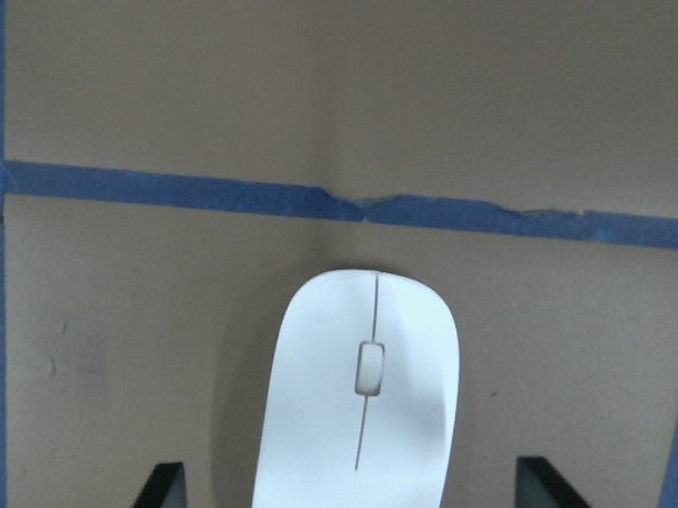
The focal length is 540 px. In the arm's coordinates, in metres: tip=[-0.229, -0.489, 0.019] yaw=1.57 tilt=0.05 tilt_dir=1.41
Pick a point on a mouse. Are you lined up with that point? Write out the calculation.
Mouse: at (363, 397)
Going straight down, the gripper lands at: (344, 461)
Gap right in the image ≈ 0.006 m
Gap up in the image ≈ 0.021 m
Image right, in the arm's axes = (cos(yaw), sin(yaw)) = (cos(1.57), sin(1.57)) = (0.001, 1.000)
Image up, in the arm's axes = (-sin(yaw), cos(yaw)) = (-1.000, 0.001)
Move = gap right × image right + gap up × image up = 0.006 × (0.001, 1.000) + 0.021 × (-1.000, 0.001) = (-0.021, 0.006) m
Target = tip + move = (-0.229, -0.489) + (-0.021, 0.006) = (-0.250, -0.483) m
Length of the move = √((-0.021)² + 0.006²) = 0.022 m
Lined up (within 0.02 m)? 0.022 ≥ 0.02, so no
